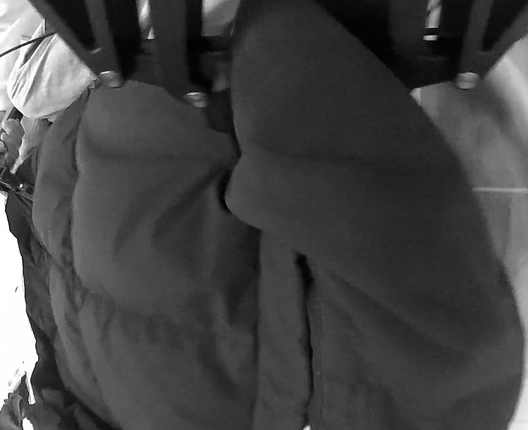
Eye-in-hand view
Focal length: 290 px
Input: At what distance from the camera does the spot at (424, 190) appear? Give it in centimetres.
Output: About 8.4 cm
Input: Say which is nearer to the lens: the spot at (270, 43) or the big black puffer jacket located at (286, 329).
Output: The spot at (270, 43)
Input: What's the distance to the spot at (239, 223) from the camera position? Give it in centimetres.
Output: About 12.2 cm
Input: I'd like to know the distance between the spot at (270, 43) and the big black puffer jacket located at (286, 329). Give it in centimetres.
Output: About 10.2 cm
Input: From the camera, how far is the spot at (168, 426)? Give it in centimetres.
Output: About 14.4 cm
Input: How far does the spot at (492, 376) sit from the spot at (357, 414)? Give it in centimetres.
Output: About 5.6 cm
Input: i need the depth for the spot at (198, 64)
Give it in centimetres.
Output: About 8.6 cm
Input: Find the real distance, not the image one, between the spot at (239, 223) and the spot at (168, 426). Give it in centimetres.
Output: About 14.4 cm
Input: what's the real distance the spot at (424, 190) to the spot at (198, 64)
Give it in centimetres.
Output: About 8.5 cm
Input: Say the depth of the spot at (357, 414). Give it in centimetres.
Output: About 9.0 cm
